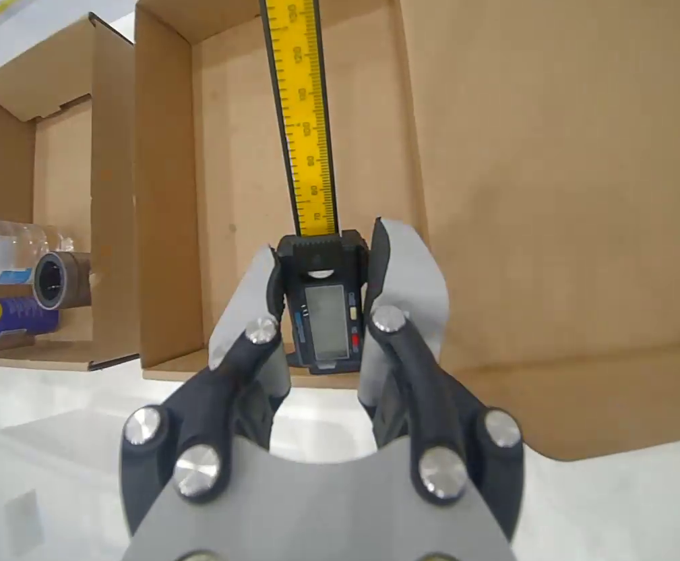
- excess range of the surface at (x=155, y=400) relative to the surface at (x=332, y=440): 5.3 cm.
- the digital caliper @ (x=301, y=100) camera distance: 8.9 cm.
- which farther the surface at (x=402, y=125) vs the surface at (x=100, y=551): The surface at (x=100, y=551).
